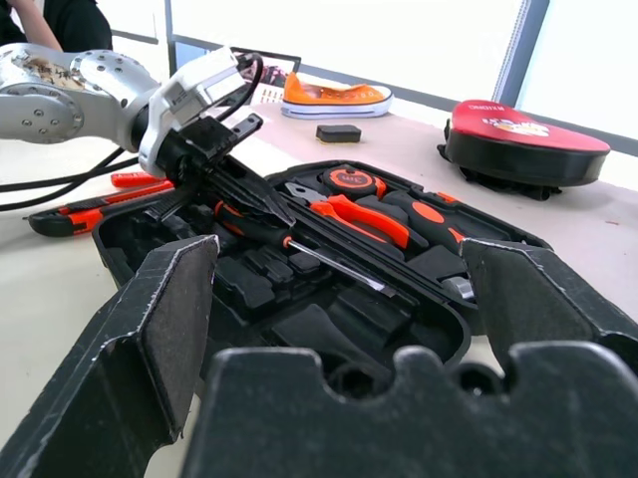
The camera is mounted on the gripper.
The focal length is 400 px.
Q1. From this vantage point, how far off is the spot at (x=236, y=336), in centimeters? Digits only.
A1. 22.3

Q2. From the camera, how far is the spot at (x=545, y=208), in centimeters? Digits only.
A2. 47.4

Q3. Hey, which is nearer the camera, the spot at (x=501, y=262) or the spot at (x=623, y=226)?
A3. spot at (x=501, y=262)

Q4. Measure the straight-line distance from the spot at (x=545, y=208) to the spot at (x=236, y=336). I need it in centimeters. Digits only.
A4. 42.2

Q5. How much more remote from the camera is the spot at (x=303, y=313) than the spot at (x=263, y=457), in centimeters? Digits only.
A5. 18.6

Q6. distance from camera to the spot at (x=66, y=413), in centimeters? Digits only.
A6. 5.2

